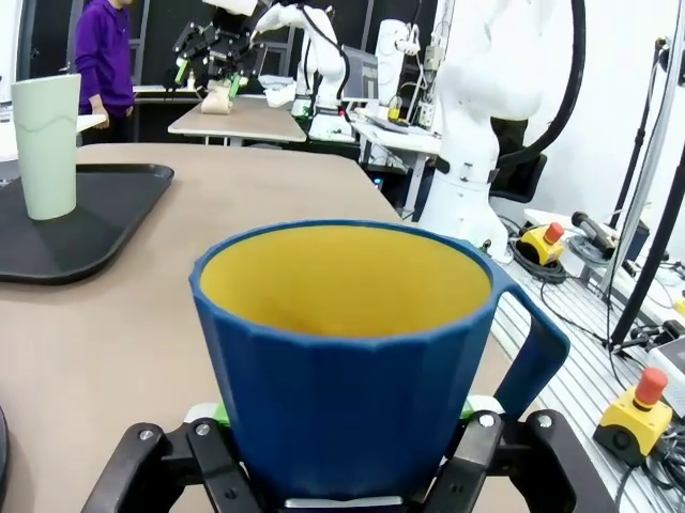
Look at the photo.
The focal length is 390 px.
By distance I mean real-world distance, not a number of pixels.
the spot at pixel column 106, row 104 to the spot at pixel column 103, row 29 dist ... 42 cm
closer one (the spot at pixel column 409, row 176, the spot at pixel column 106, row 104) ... the spot at pixel column 106, row 104
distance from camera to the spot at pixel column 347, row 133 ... 173 cm
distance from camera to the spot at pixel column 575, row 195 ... 234 cm
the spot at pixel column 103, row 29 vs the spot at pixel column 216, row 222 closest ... the spot at pixel column 216, row 222
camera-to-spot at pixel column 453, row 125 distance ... 66 cm
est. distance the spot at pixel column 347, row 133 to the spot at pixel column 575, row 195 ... 171 cm
